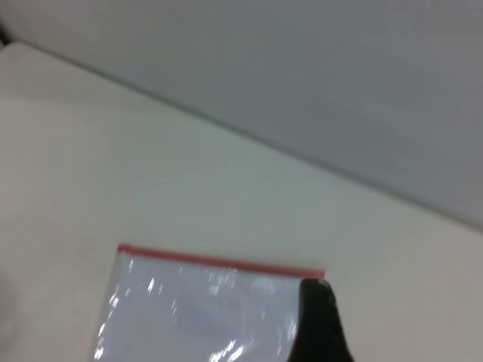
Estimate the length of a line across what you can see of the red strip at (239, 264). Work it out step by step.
Actual span ≈ 31.6 cm
Endpoints: (117, 248), (323, 275)
Span in the image = √((323 − 117)² + (275 − 248)²) = 208 px
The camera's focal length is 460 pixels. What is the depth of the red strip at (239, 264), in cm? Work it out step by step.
Distance = focal length × actual span ÷ span in the image = 460 × 31.6 ÷ 208 = 69.9 cm
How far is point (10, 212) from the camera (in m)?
0.761
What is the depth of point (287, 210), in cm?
72.9
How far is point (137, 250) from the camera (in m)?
0.713
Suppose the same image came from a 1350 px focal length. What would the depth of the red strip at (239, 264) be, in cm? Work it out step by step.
Distance = focal length × actual span ÷ span in the image = 1350 × 31.6 ÷ 208 = 205.1 cm
